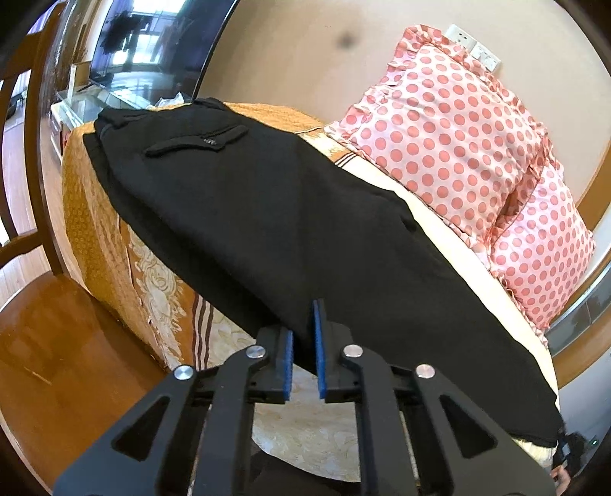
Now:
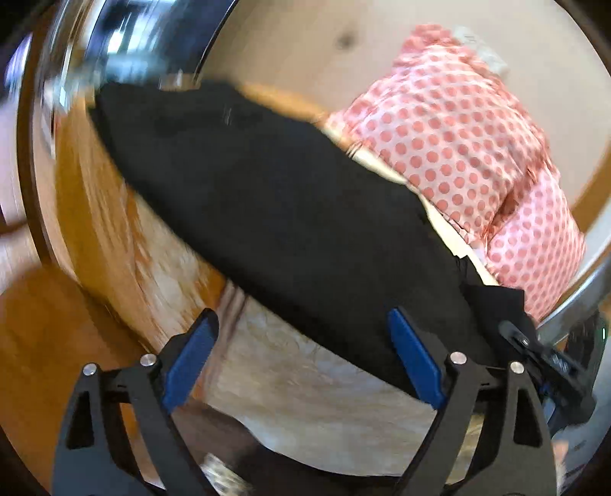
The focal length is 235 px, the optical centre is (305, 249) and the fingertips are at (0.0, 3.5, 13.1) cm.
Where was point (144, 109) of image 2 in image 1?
[132, 136]
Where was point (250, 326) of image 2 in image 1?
[221, 333]
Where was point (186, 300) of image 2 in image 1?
[173, 311]
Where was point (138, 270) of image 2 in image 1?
[136, 283]
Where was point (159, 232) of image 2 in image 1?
[146, 251]
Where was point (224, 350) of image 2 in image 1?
[206, 354]
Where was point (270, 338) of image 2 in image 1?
[236, 344]
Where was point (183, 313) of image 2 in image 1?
[172, 322]
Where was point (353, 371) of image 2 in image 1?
[310, 376]
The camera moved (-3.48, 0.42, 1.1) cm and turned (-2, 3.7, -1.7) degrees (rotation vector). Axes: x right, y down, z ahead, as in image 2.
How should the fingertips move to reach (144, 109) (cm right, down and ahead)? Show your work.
Match in image 1: (132, 136)
Lens distortion: too large to triangulate
Depth by eye ≈ 11.6 cm
Right of the camera ≈ -11.6 cm
Down from the camera ≈ -10.1 cm
From the fingertips = (right, down, depth) − fingertips = (-11.6, -10.1, 11.6) − (0.0, 3.5, 13.1) = (-11.6, -13.6, -1.5) cm
Between the fingers? no
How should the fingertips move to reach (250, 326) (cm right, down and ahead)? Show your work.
Match in image 1: (221, 333)
Lens distortion: too large to triangulate
Depth by eye ≈ 12.7 cm
Right of the camera ≈ -3.1 cm
Down from the camera ≈ 4.4 cm
From the fingertips = (right, down, depth) − fingertips = (-3.1, 4.4, 12.7) − (0.0, 3.5, 13.1) = (-3.1, 0.9, -0.4) cm
Between the fingers? maybe
